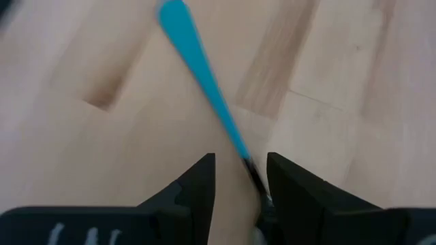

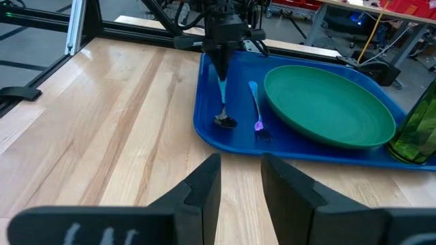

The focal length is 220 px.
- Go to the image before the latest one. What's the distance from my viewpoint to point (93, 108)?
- 126 mm
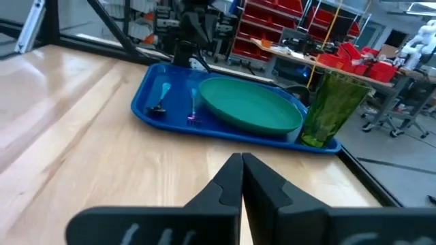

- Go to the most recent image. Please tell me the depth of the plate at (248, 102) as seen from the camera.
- 569 mm
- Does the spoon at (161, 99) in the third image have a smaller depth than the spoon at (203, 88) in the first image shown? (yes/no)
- No
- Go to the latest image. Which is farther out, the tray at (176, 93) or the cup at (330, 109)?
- The tray
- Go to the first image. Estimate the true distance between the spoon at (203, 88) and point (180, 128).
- 27 mm
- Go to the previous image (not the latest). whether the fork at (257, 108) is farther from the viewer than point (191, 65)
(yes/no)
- No
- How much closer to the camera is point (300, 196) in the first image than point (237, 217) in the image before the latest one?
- 185 mm
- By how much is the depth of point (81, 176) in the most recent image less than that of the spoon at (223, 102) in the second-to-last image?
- 144 mm
